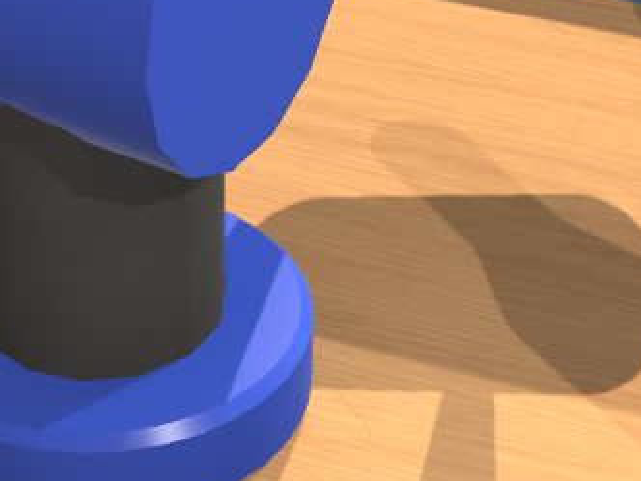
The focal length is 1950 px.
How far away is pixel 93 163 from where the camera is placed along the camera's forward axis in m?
0.550

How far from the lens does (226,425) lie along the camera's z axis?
58.8 cm

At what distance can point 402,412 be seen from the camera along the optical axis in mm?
640

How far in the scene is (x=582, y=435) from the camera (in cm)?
63.3

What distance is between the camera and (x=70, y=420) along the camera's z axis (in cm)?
58.0

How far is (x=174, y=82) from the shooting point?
0.508 meters

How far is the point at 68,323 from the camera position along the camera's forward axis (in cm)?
58.3

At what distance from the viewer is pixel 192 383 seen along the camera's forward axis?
0.595m

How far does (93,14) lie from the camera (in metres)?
0.495

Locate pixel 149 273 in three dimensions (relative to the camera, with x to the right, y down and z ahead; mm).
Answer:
(-51, 10, 578)
